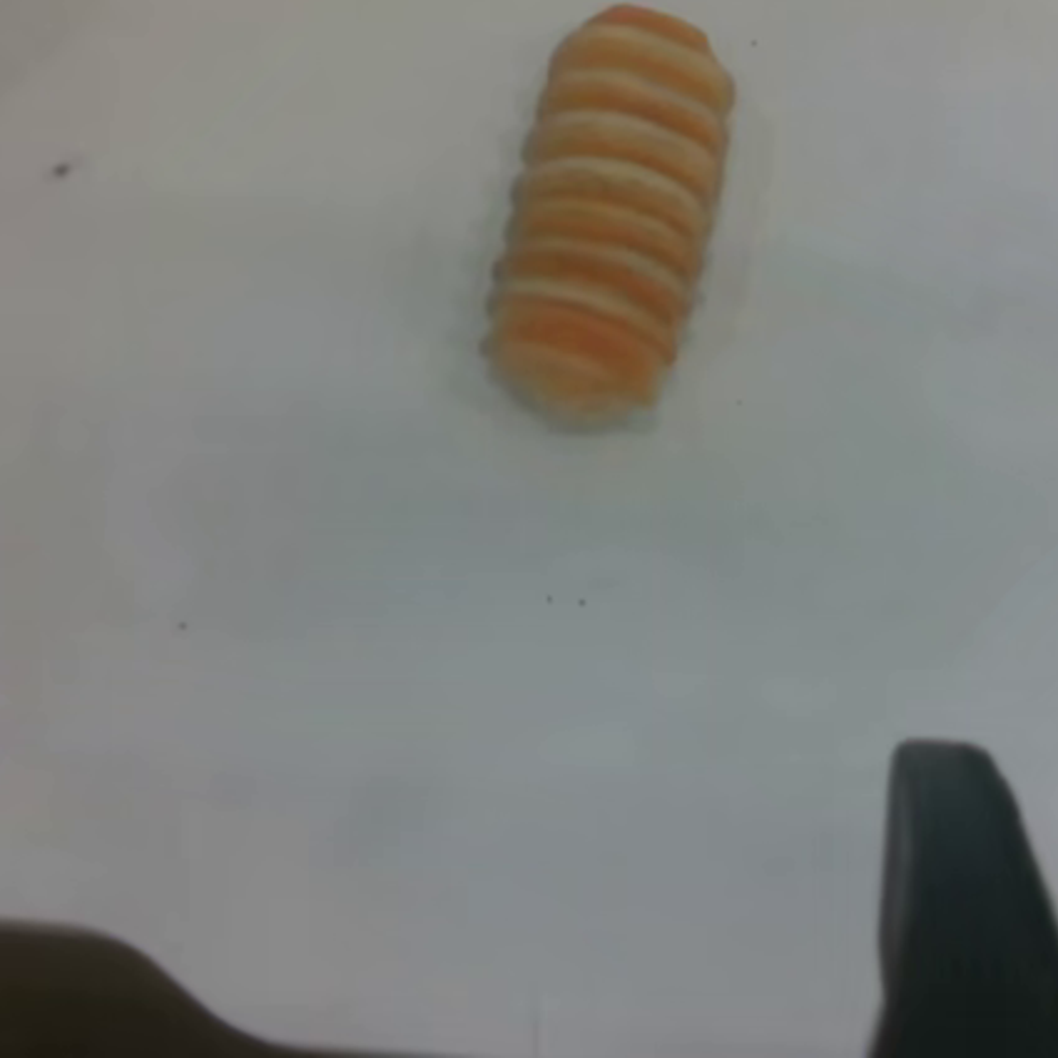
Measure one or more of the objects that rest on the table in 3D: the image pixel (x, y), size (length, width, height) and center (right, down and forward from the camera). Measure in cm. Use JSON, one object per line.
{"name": "orange ridged bread roll", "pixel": [598, 270], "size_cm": [14.0, 5.9, 4.3], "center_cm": [2.8, -9.7, 47.4]}

